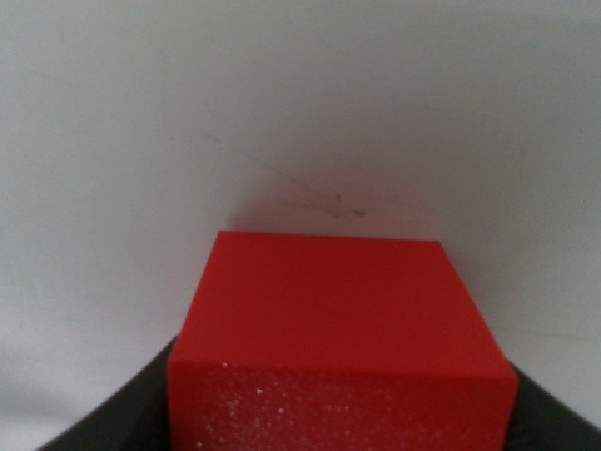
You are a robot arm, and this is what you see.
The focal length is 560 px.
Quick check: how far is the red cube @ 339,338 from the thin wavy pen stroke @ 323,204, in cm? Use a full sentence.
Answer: Taking depth into account, the red cube @ 339,338 and the thin wavy pen stroke @ 323,204 are 3.7 centimeters apart.
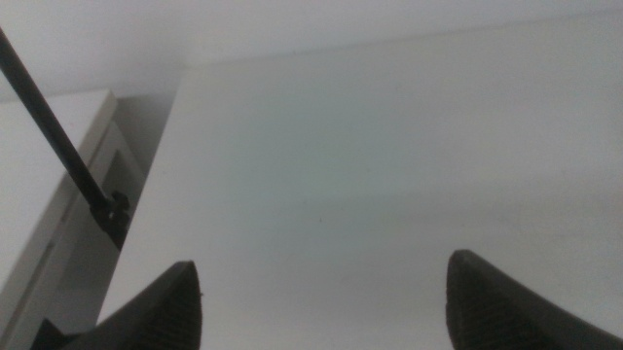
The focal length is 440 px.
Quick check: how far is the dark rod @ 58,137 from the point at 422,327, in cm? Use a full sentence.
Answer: Taking depth into account, the dark rod @ 58,137 and the point at 422,327 are 40.1 centimeters apart.
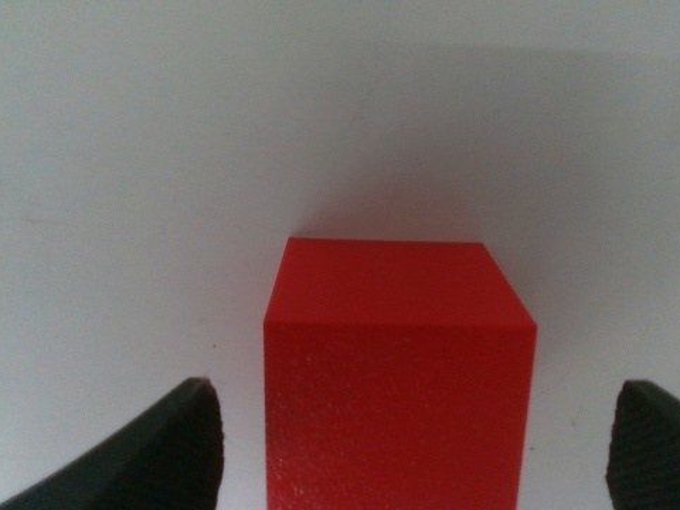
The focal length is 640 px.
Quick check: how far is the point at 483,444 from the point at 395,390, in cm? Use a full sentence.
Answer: Taking depth into account, the point at 483,444 and the point at 395,390 are 2.0 centimeters apart.
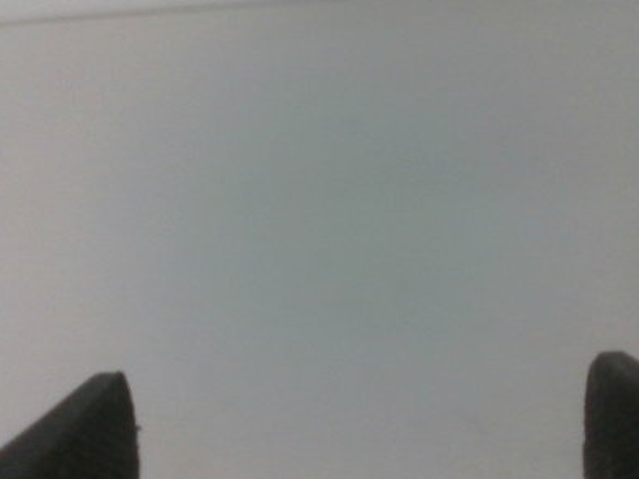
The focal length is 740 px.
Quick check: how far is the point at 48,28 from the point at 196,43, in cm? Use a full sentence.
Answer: Taking depth into account, the point at 48,28 and the point at 196,43 are 12.4 centimeters apart.
